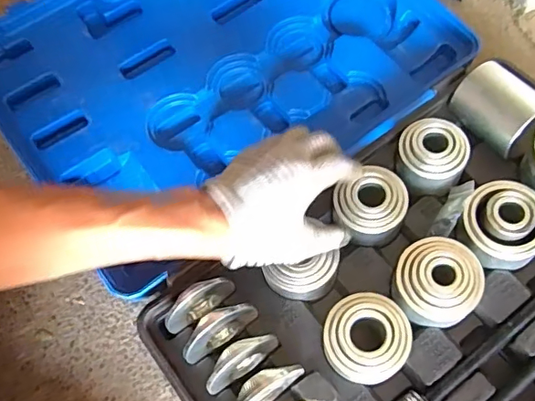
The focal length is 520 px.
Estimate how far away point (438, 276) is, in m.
0.459
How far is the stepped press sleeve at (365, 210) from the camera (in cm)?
51.8
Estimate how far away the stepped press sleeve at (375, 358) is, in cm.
46.7
